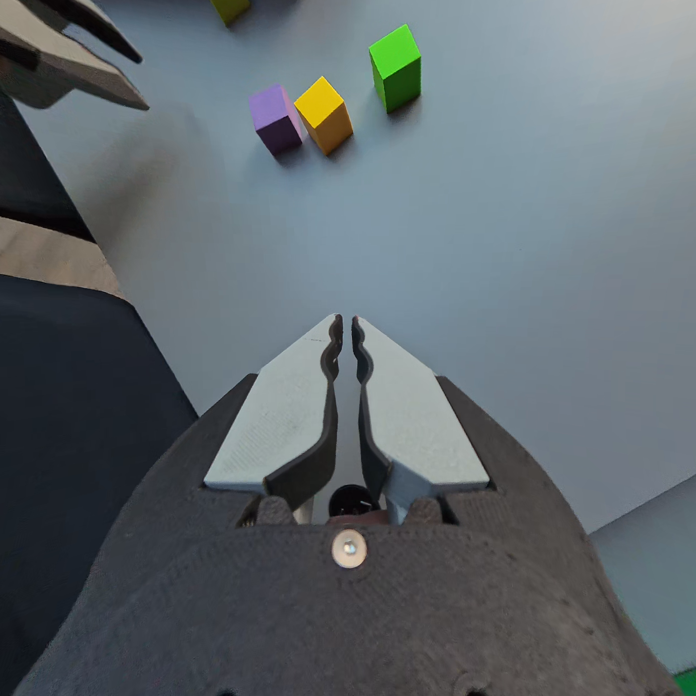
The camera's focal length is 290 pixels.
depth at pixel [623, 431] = 0.16 metres
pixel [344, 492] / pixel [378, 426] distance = 0.14 metres
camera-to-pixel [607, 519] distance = 0.16 metres
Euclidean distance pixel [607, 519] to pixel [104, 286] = 1.67 metres
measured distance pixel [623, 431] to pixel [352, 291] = 0.17 metres
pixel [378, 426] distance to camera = 0.08 metres
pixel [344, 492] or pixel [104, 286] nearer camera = pixel [344, 492]
